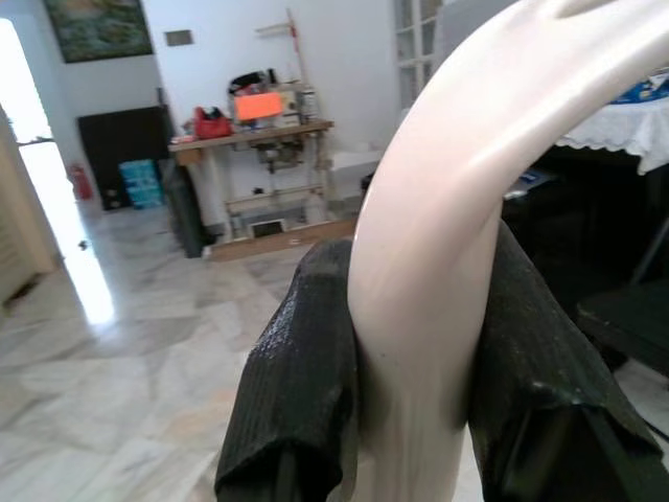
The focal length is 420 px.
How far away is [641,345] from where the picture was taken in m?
0.834

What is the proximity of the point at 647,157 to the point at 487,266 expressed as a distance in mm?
1228

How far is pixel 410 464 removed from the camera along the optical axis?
75 millimetres

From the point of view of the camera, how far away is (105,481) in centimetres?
106.7

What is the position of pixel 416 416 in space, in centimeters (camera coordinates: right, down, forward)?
(1.3, 2.8, 6.9)

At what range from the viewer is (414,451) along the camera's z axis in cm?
7.3

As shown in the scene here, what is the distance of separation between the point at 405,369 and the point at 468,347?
0.010 m

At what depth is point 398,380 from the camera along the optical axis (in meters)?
0.065

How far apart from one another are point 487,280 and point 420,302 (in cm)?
1.1

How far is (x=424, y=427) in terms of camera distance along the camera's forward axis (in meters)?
0.070

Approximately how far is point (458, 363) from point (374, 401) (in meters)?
0.015

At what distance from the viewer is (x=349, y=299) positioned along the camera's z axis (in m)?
0.066

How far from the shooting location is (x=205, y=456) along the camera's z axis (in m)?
1.103

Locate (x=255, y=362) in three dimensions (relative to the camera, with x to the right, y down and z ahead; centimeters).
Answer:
(-1.2, 1.8, 6.3)

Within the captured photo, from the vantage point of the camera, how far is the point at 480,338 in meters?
0.065

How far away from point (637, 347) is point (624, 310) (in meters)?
0.082

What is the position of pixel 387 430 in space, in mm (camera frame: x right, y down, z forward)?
(9, 31, 71)
